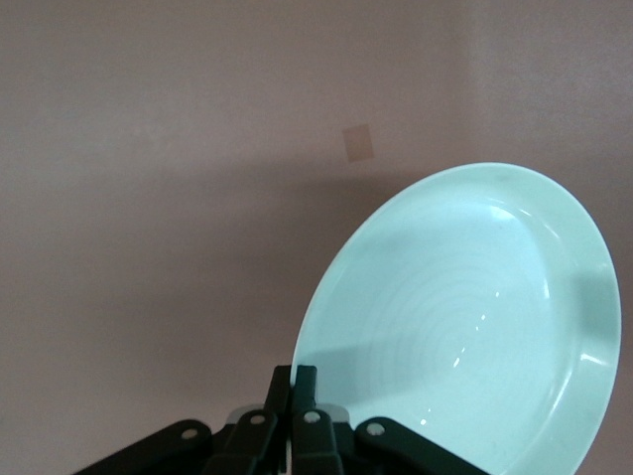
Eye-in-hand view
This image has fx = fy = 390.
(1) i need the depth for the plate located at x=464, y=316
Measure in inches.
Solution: 6 in.
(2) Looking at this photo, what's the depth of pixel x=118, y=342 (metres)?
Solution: 0.48 m.
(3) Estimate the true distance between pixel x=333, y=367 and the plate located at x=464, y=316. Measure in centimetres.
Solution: 6 cm.
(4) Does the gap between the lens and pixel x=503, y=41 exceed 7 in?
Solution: Yep.
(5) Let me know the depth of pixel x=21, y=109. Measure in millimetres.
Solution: 422 mm.
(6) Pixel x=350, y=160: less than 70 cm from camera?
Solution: Yep.
